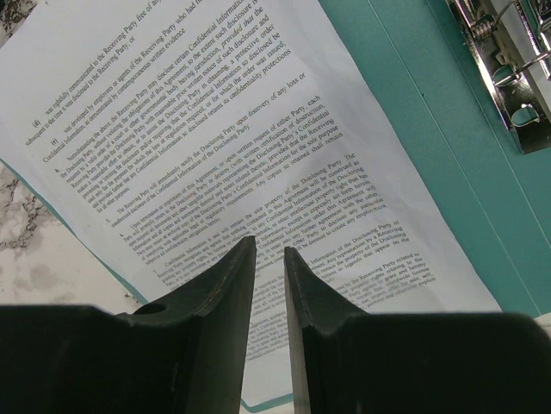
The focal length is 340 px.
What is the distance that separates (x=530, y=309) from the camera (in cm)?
20.5

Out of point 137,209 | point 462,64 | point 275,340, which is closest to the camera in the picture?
point 462,64

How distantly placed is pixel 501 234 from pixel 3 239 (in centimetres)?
33.8

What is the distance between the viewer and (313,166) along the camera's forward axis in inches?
7.42

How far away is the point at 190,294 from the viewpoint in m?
0.09

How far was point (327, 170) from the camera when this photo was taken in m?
0.19

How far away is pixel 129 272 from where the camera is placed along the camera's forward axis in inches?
9.58

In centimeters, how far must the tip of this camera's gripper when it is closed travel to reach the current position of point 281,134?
6.9

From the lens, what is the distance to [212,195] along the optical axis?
205 mm

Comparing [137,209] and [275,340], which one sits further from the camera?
[275,340]

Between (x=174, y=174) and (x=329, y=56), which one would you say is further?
(x=174, y=174)

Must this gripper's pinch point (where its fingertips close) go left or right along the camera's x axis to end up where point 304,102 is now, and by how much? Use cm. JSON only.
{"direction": "right", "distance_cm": 2.0}

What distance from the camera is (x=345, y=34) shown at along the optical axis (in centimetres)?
15.9

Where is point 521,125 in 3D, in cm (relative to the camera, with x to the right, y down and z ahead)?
(11.7, -4.1, 16.0)

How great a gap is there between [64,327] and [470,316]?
0.04m

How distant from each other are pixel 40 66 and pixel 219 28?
10.8 centimetres

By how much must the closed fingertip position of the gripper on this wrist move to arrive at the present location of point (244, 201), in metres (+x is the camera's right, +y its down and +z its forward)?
(-0.013, -0.025, 0.054)

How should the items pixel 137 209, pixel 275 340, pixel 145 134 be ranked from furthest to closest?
pixel 275 340 > pixel 137 209 > pixel 145 134

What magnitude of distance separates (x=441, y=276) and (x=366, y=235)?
53 mm

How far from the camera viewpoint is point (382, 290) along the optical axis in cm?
21.5

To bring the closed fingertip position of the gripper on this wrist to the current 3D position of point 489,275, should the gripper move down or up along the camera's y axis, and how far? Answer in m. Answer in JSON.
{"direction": "down", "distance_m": 0.020}

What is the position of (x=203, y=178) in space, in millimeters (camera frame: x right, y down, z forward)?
(-44, -20, 201)

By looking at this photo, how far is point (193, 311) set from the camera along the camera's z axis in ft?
0.26

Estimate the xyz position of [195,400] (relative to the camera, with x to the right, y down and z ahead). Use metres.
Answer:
(-0.016, 0.037, 0.065)

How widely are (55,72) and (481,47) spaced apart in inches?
8.63

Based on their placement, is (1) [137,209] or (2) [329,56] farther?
(1) [137,209]

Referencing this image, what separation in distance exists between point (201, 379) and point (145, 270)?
19.1cm
